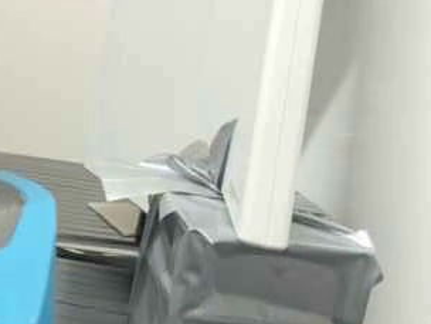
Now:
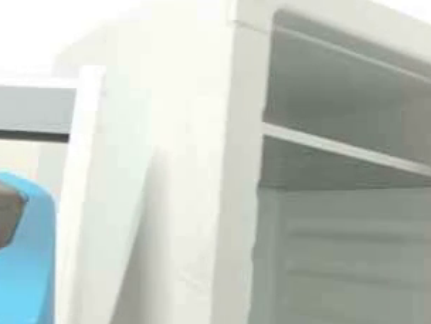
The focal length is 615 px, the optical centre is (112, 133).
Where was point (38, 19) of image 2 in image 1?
out of view
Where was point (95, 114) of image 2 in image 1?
out of view
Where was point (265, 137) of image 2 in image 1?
out of view
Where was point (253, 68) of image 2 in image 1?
out of view
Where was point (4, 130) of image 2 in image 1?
out of view
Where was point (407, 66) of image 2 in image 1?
out of view
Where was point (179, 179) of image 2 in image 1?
out of view
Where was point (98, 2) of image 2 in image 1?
out of view
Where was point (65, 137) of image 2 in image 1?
out of view
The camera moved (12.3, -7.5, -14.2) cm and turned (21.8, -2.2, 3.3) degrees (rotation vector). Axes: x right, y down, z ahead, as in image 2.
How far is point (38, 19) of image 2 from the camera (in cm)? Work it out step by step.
Same point in image 1: out of view, so can't triangulate
Depth by eye ≈ 129.3 cm
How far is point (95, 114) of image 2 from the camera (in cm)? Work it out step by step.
Same point in image 1: out of view, so can't triangulate
Depth by eye ≈ 45.7 cm
